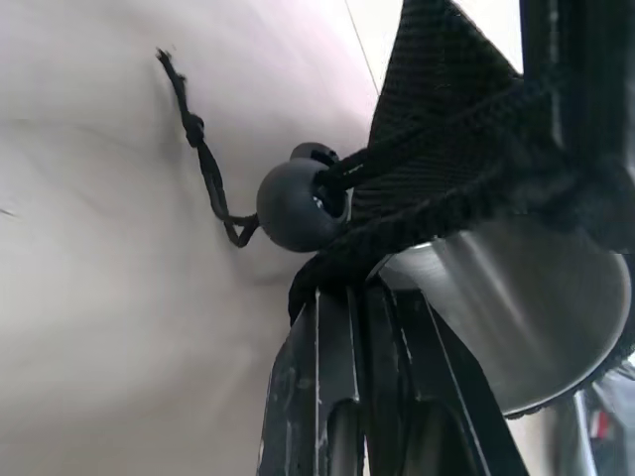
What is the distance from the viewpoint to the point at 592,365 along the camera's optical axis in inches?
4.01

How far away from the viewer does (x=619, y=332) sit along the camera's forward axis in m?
0.10

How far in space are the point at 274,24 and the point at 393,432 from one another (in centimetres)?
17.0

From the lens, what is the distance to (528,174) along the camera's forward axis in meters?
0.07

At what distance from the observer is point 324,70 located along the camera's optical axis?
0.19 m

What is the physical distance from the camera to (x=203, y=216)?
0.374 ft

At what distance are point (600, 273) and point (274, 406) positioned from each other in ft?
0.28

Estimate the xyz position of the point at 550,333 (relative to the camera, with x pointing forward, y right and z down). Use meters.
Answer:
(0.112, 0.068, 0.027)

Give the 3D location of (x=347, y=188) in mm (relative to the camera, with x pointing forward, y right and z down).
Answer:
(89, 7, -11)

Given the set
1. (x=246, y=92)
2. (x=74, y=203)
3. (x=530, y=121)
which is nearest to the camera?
(x=530, y=121)

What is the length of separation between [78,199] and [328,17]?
175mm

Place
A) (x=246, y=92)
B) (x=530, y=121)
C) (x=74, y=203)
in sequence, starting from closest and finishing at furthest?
(x=530, y=121), (x=74, y=203), (x=246, y=92)

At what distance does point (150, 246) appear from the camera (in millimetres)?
101

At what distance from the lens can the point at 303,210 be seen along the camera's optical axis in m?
0.09

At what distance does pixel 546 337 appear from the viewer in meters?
0.11

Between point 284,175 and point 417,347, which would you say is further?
point 284,175

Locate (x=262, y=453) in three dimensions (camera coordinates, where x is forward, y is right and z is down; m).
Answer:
(0.055, -0.008, 0.031)

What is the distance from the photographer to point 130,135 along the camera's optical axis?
10.7 centimetres

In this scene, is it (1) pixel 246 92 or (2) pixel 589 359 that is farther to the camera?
(1) pixel 246 92

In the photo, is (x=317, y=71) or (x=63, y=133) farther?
(x=317, y=71)

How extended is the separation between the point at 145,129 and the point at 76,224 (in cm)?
3.5

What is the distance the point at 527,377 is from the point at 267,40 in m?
0.16

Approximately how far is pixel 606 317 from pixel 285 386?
0.09 meters
